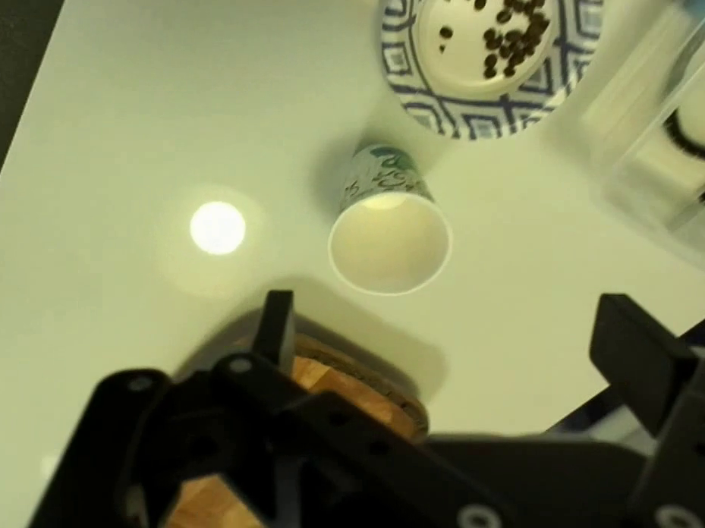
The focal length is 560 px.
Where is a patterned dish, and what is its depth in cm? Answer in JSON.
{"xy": [485, 122], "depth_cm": 42.7}
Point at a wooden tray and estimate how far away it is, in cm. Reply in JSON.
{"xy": [344, 378], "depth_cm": 57.3}
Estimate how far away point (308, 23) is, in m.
0.415
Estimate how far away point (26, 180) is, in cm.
49.6
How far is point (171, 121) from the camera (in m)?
0.461
